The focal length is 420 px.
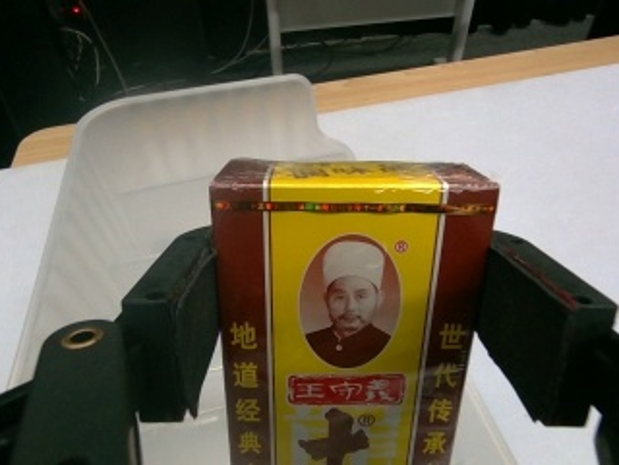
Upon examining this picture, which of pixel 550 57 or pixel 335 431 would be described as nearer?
pixel 335 431

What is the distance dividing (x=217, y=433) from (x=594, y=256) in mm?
240

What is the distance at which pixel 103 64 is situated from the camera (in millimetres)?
1459

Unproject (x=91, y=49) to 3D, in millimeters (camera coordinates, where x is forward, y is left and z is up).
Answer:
(1407, 737, 619)

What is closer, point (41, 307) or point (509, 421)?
point (41, 307)

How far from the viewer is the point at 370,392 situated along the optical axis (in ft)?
0.31

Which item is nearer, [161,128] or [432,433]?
[432,433]

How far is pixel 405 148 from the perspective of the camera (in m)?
0.34

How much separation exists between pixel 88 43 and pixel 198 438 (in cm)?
156.5

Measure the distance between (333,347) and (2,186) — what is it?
1.113ft

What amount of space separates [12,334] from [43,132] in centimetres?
25.0

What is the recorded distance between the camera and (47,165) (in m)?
0.34

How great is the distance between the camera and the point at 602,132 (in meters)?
0.34

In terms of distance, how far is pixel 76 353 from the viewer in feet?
0.20

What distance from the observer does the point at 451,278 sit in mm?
88

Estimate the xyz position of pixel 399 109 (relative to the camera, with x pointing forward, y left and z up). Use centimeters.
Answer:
(37.7, -8.1, 11.0)

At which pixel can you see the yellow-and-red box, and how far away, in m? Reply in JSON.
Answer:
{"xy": [353, 320], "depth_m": 0.090}

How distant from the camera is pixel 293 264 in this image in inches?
3.41
